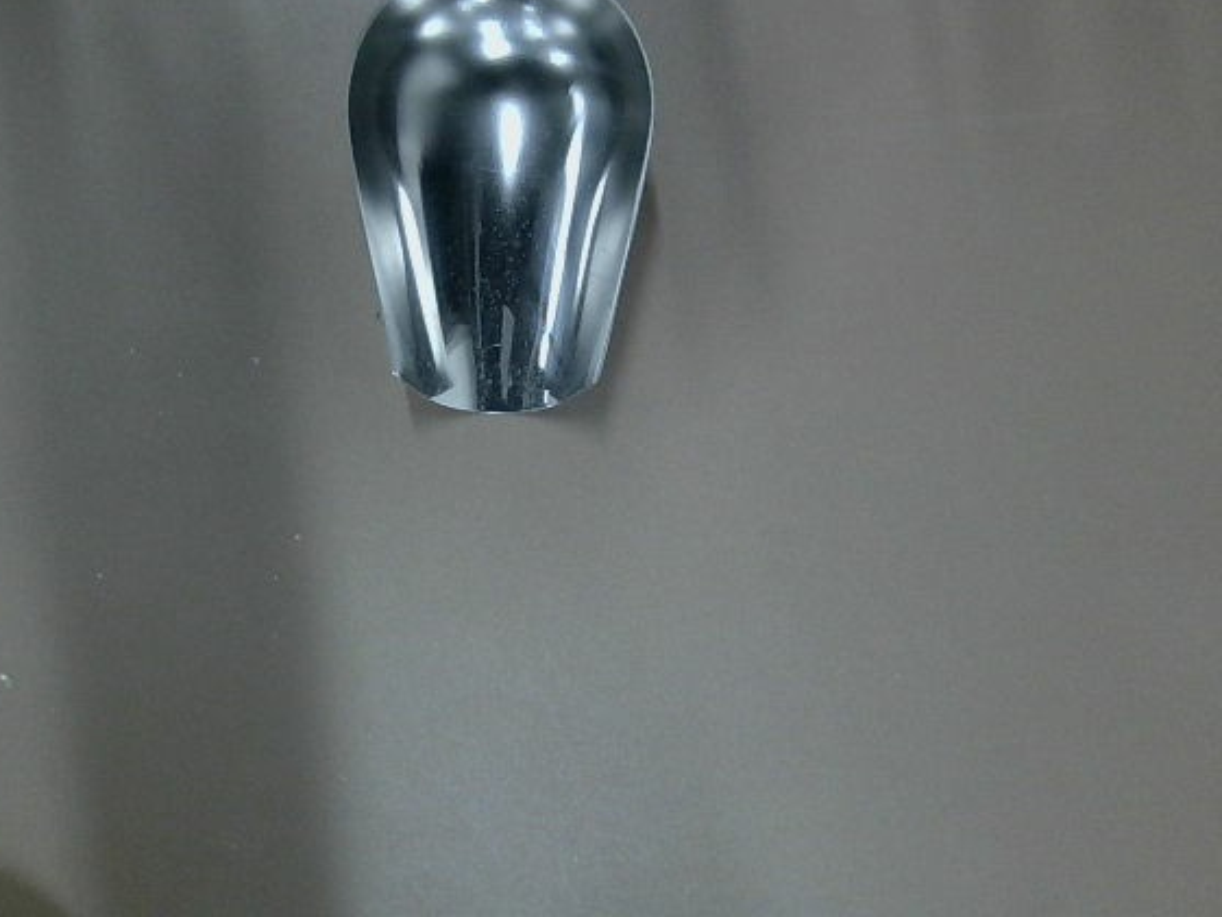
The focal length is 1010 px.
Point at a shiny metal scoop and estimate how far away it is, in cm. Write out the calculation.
Pixel: (504, 77)
Opposite edges: (353, 141), (648, 141)
Span in the image = 648 - 353 = 295 px
Physical span ≈ 9.3 cm
Distance from the camera = focal length × physical span / span in the image = 1010 × 9.3 / 295 = 31.8 cm
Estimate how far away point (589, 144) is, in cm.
31.8
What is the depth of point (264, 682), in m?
0.35
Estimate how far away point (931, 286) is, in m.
0.36
